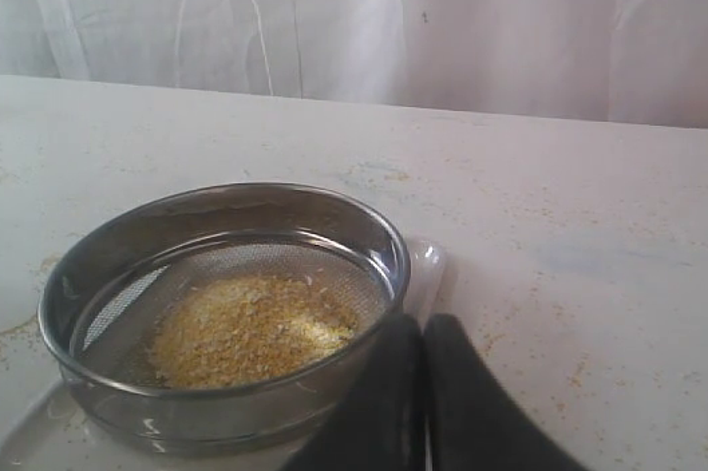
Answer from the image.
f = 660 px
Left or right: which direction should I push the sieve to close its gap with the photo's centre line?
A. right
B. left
A. right

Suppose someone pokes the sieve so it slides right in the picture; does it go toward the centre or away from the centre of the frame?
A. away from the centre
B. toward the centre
B. toward the centre

